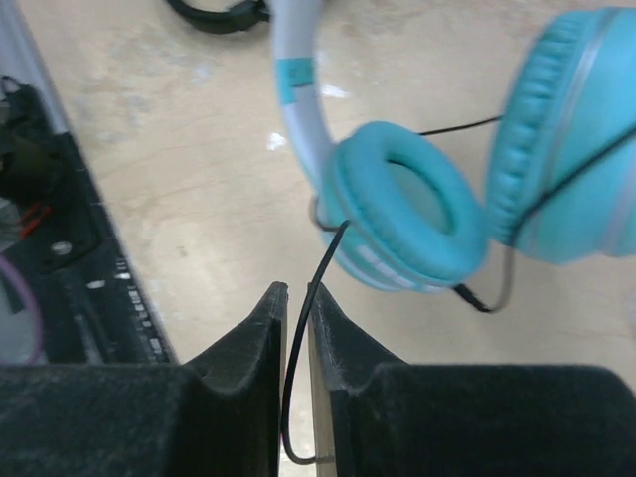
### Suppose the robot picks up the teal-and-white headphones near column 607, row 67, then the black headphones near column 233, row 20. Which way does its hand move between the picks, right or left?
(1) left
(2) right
(1) left

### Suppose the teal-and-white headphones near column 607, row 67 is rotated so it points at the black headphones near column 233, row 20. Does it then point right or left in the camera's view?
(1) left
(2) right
(1) left

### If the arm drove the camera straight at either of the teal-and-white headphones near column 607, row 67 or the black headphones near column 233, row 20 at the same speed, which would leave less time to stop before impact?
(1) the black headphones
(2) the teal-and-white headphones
(2) the teal-and-white headphones

